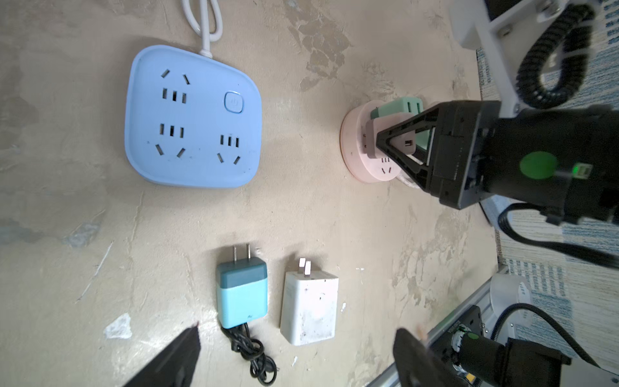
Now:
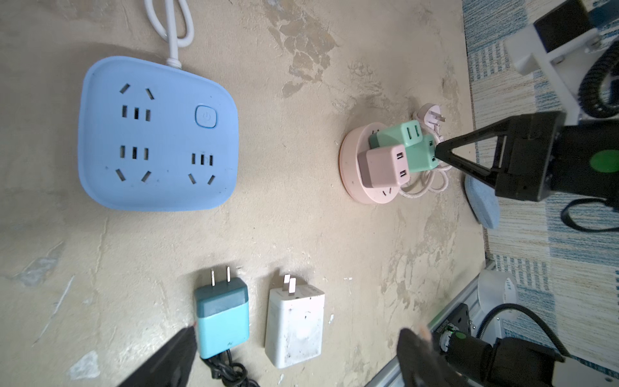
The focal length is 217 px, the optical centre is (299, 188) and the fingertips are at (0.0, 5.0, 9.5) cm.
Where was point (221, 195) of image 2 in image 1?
[245, 174]
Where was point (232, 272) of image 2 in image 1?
[251, 251]
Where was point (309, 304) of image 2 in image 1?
[323, 286]
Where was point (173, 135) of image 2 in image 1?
[205, 117]
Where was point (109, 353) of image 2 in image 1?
[140, 317]
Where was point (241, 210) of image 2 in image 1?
[261, 194]
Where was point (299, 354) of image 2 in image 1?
[314, 334]
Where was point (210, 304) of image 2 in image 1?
[232, 276]
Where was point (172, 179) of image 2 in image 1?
[203, 157]
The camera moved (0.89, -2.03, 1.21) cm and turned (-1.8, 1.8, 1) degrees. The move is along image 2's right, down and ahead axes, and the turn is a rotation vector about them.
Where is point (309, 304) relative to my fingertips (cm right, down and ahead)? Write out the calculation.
In image 1: (323, 286)
Lens distortion: small
Corrected for the turn = (323, 286) rotated by (1.8, -1.8, -1) degrees = (317, 277)
Shift in y = 277 - 304 = -27 px
Pixels from centre = 277 - 188 = 89 px
Depth = (focal length × move down - pixels from centre × move ahead) / shift = (217 × (-2.03) - 89 × 1.21) / (-27) = (-440.51 - 107.69) / (-27) = -548.2 / (-27) = 20.3 cm
Right of the camera ≈ 0.9 cm
Down from the camera ≈ 10.2 cm
From the fingertips = (right, down, depth) - fingertips = (0.9, 10.2, 20.3) - (0.0, 5.0, 9.5) = (0.9, 5.2, 10.8) cm
Between the fingers? no
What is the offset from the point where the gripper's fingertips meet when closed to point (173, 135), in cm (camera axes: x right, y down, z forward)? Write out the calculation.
In image 1: (205, 117)
Lens distortion: small
Corrected for the turn = (205, 117) rotated by (1.8, -1.8, -1) degrees = (194, 110)
Shift in y = 110 - 135 = -25 px
Pixels from centre = 110 - 188 = -78 px
Depth = (focal length × move down - pixels from centre × move ahead) / shift = (217 × (-2.03) - (-78) × 1.21) / (-25) = (-440.51 - (-94.38)) / (-25) = -346.13 / (-25) = 13.8 cm
Right of the camera ≈ -7.9 cm
Down from the camera ≈ -3.1 cm
From the fingertips = (right, down, depth) - fingertips = (-7.9, -3.1, 13.8) - (0.0, 5.0, 9.5) = (-7.9, -8.1, 4.3) cm
Between the fingers? no
